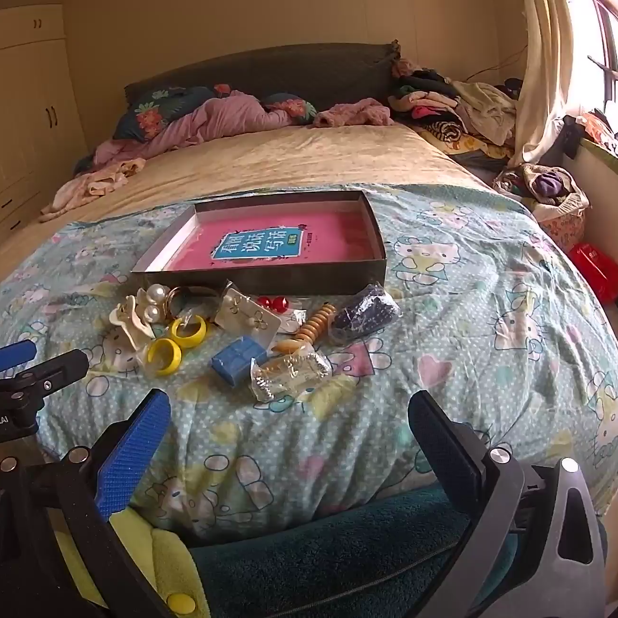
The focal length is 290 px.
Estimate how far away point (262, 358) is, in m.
0.25
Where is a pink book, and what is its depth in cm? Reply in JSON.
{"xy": [273, 237], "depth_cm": 41.4}
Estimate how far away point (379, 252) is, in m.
0.32
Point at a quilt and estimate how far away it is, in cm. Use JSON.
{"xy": [458, 304], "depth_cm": 27.5}
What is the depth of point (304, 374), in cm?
24.5
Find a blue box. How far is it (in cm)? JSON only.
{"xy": [237, 363], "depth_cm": 24.2}
